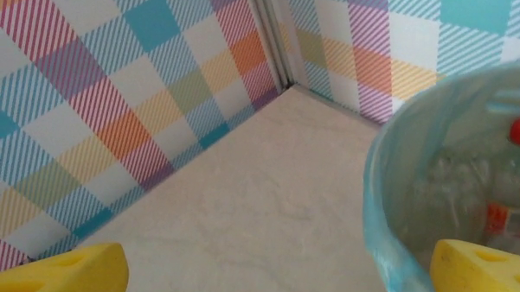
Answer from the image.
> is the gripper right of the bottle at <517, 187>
No.
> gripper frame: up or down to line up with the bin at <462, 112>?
down
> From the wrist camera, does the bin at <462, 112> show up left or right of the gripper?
right
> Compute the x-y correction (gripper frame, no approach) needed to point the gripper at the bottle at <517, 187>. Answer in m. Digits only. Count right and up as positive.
(0.258, -0.139)
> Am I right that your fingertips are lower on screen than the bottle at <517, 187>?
Yes.
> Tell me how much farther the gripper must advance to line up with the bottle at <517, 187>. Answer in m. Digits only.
0.229
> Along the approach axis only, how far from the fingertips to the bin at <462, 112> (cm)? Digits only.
24.4
